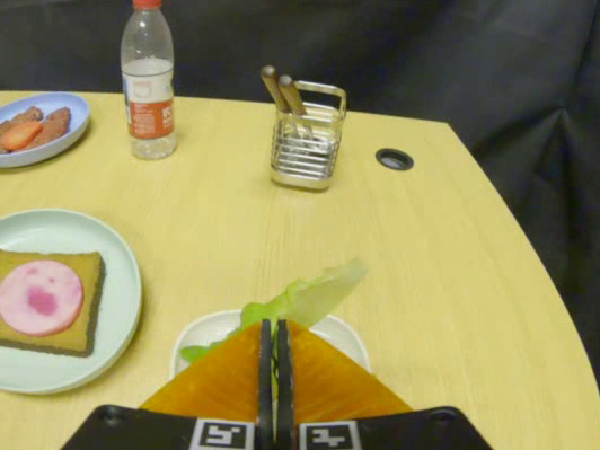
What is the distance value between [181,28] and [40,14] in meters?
0.338

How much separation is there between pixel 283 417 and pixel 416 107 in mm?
785

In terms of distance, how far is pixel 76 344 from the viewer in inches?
7.95

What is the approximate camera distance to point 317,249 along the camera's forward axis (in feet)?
1.141

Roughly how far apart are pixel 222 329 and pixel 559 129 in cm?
84.4

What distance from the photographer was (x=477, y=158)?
2.621ft

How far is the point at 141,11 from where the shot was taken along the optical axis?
29.1 cm

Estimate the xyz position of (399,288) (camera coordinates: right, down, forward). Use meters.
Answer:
(0.090, 0.068, 0.318)

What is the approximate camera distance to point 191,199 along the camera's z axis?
382 millimetres

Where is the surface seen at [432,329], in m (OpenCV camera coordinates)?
(0.110, 0.105, 0.282)

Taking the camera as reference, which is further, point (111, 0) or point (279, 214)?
point (111, 0)

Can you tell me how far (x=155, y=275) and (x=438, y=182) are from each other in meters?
0.376

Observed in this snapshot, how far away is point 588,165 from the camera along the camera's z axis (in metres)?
0.592

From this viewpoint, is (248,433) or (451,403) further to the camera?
(451,403)

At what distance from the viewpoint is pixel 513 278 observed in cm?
33.7

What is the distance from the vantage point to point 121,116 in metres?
0.511

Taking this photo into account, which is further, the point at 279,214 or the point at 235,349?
the point at 279,214
